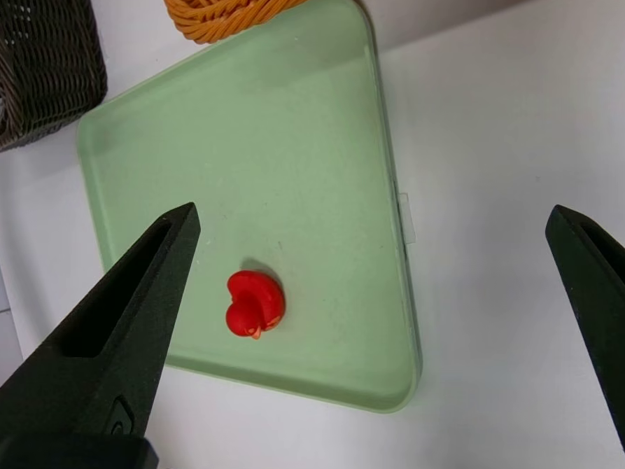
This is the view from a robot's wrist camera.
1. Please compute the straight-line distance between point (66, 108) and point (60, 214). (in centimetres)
21.1 centimetres
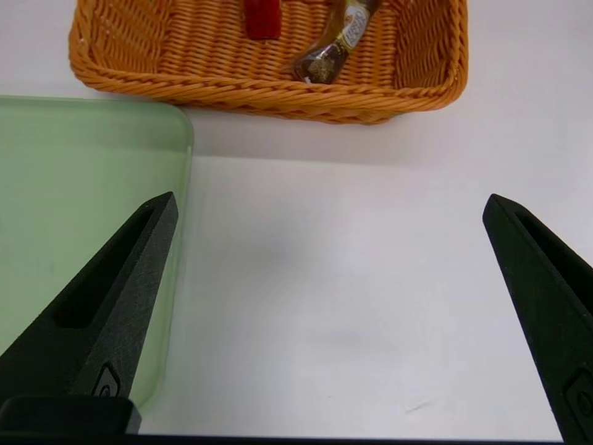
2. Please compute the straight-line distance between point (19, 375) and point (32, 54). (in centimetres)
43.8 centimetres
